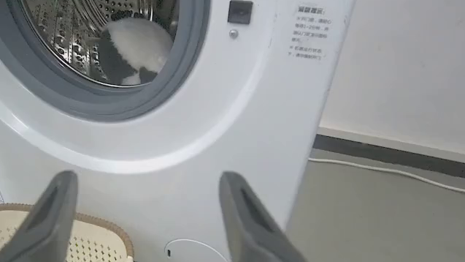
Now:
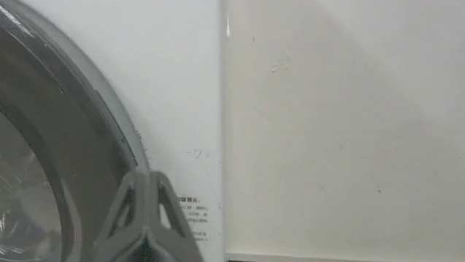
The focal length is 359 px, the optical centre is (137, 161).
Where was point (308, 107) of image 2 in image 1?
out of view
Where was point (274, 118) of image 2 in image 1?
out of view
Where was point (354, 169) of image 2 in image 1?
out of view
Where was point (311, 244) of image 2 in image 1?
[391, 124]
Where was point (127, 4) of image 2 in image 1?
out of view
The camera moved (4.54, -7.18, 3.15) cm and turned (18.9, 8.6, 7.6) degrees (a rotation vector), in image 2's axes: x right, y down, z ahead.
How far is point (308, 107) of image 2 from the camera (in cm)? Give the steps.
Match in image 1: out of view, so can't triangulate
Depth ≈ 77.9 cm
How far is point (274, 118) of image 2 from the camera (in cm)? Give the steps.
Match in image 1: out of view, so can't triangulate
Depth ≈ 80.5 cm
